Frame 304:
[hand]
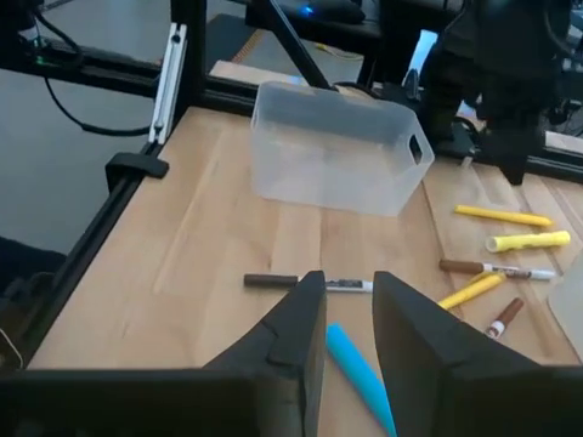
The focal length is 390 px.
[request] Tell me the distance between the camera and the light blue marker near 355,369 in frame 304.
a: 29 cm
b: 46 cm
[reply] a
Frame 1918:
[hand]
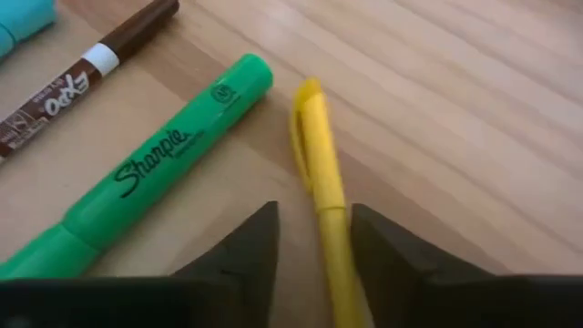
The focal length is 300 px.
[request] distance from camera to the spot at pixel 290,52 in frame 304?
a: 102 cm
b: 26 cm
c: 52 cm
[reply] c
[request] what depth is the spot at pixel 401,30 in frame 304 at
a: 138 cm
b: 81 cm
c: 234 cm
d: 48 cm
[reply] b
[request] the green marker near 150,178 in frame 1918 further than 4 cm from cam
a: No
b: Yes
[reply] b
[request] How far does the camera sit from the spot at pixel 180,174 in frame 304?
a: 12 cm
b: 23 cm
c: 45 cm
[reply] c
